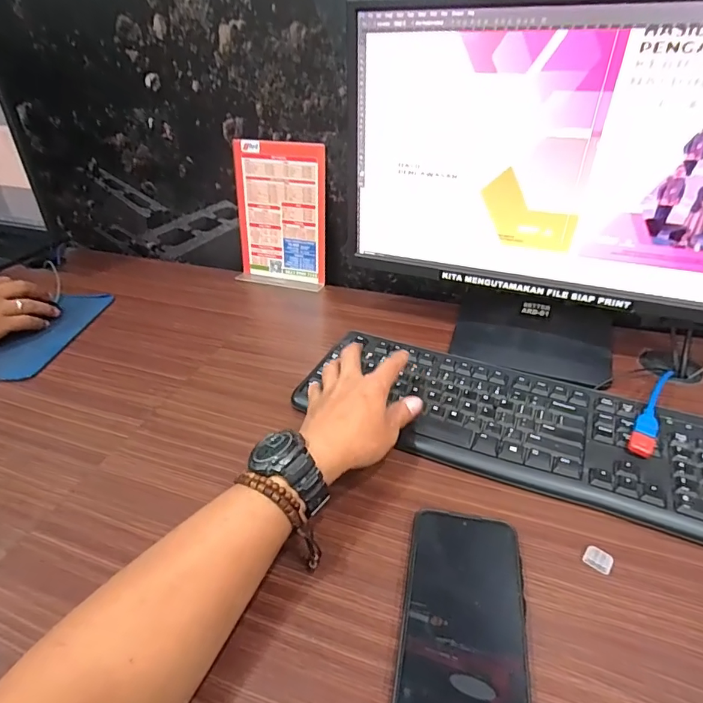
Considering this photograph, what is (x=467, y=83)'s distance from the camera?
464mm

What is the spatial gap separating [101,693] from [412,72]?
1.849 feet

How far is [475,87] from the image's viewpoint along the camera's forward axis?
46.2 centimetres

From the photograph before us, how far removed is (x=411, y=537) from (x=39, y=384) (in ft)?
1.542

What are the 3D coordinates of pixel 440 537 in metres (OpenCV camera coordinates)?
(0.069, 0.145, 0.350)

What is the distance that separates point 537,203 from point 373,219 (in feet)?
0.639

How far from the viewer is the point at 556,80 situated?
0.429 m

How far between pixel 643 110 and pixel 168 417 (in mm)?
565

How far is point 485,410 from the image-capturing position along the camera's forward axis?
1.499 ft

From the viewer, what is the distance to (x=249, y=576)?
286 mm

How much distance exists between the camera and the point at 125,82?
70.2cm

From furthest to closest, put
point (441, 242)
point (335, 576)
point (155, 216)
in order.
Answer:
point (155, 216), point (441, 242), point (335, 576)

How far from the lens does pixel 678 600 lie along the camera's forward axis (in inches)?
12.62

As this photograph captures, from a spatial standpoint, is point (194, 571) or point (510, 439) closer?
point (194, 571)

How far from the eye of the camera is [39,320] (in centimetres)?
61.9

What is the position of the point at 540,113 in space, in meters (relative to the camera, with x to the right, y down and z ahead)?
(0.188, -0.237, 0.447)

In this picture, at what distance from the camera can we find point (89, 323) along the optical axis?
0.643 meters

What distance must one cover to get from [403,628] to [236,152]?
662 millimetres

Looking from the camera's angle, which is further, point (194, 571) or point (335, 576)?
point (335, 576)

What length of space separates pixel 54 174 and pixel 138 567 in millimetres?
857

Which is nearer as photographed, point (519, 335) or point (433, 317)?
point (519, 335)

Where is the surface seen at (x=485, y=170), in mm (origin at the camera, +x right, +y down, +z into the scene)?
(149, -201, 498)

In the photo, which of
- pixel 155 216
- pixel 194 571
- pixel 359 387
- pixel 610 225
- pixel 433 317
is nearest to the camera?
pixel 194 571
